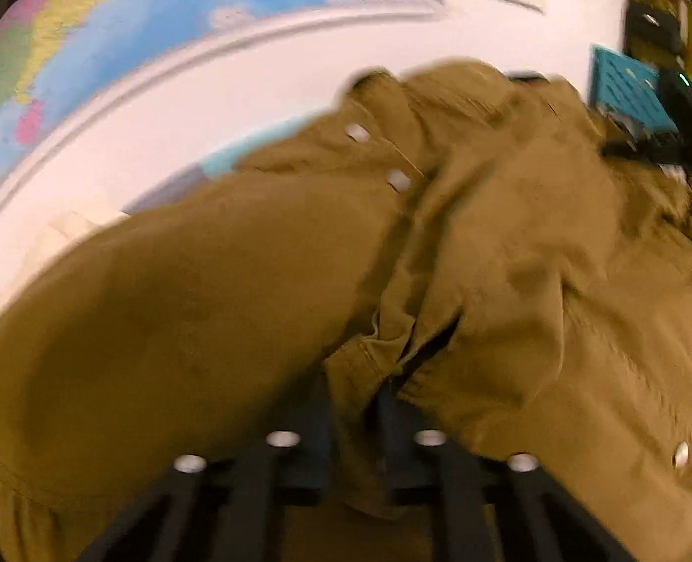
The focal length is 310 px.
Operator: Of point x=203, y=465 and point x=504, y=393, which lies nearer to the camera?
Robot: Point x=203, y=465.
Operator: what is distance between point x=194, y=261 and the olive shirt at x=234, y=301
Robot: 0.026 metres.
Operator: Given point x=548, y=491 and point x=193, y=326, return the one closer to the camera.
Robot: Point x=548, y=491.
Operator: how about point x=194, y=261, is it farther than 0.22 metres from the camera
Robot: No.
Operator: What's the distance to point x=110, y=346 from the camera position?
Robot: 0.107 metres.
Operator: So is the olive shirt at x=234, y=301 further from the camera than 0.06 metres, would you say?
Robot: Yes.
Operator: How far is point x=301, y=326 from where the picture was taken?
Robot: 0.125 metres.
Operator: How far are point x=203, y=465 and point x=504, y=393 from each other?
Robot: 0.110 metres.
